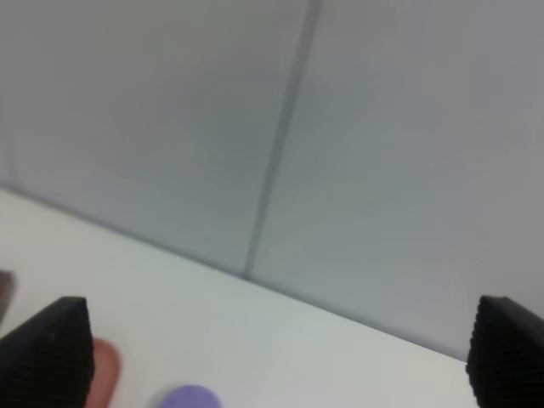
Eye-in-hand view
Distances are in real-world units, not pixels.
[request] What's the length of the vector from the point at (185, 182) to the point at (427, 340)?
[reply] 400 millimetres
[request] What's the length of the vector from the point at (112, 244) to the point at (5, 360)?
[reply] 726 millimetres
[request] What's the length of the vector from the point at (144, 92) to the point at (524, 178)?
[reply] 420 millimetres
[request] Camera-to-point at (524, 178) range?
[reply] 515 millimetres
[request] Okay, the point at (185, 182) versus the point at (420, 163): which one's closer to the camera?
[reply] the point at (420, 163)
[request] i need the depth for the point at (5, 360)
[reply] 87 millimetres
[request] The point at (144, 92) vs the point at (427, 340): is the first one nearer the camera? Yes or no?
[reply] yes
